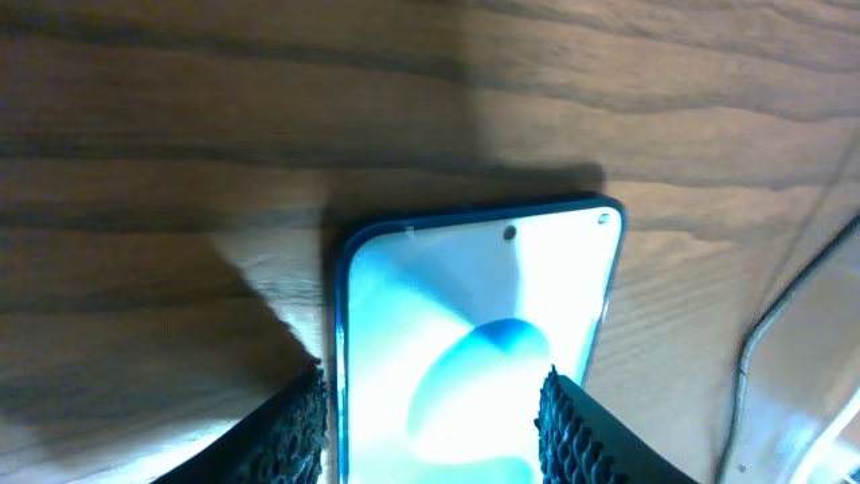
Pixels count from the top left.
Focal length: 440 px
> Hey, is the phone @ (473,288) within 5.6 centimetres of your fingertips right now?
Yes
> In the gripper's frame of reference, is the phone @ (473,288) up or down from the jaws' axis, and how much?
Up 2.2 centimetres
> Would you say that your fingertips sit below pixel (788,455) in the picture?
No
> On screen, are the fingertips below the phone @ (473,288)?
Yes
